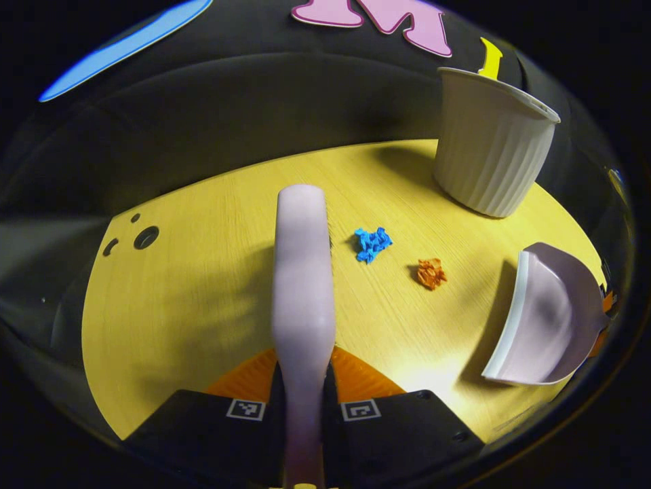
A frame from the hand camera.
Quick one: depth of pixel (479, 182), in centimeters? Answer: Around 25.6 cm.
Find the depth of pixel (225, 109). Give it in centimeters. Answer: The depth is 23.5 cm.
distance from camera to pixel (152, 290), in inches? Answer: The depth is 7.8 in.
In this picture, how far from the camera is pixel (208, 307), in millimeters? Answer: About 193 mm from the camera.
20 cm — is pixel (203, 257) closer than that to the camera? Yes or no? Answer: no
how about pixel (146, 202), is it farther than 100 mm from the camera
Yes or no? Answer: yes
